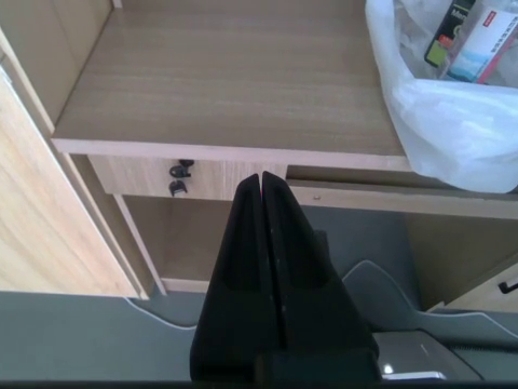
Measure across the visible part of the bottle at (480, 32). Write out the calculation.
Actual size ≈ 5.3 cm
Edges: (465, 21), (504, 49)
Apparent size = √((504 - 465)² + (49 - 21)²) = 48 px
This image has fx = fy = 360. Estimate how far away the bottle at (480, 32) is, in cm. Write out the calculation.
Distance = focal length × actual size / apparent size = 360 × 5.3 / 48 = 39.8 cm
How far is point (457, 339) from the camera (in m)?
1.000
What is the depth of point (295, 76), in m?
0.546
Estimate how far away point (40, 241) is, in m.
0.735
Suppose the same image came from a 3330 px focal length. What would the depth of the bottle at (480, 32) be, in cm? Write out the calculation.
Distance = focal length × actual size / apparent size = 3330 × 5.3 / 48 = 367.7 cm
